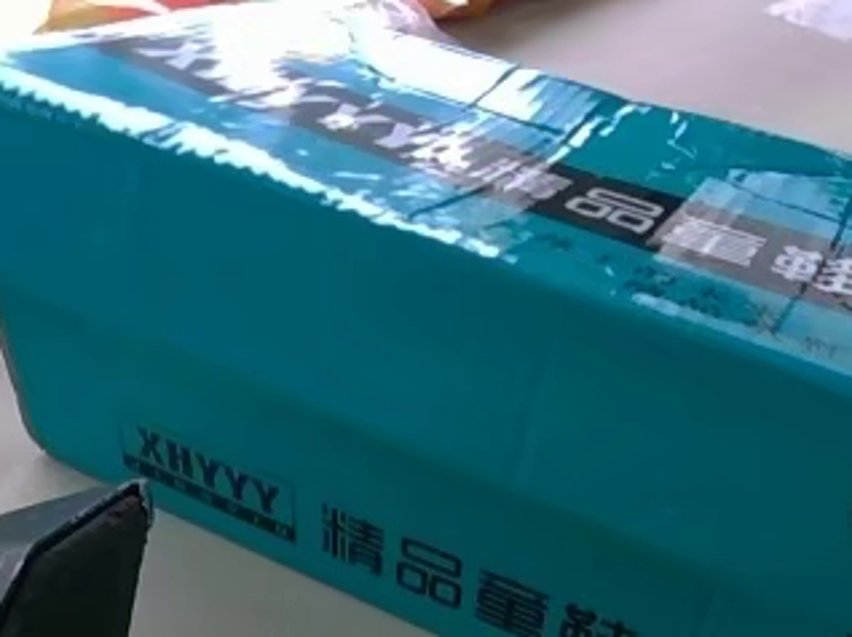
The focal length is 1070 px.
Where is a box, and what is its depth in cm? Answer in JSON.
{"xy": [529, 357], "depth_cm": 16.9}
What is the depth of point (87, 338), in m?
0.221
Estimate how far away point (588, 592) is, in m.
0.194
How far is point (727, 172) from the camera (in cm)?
21.1
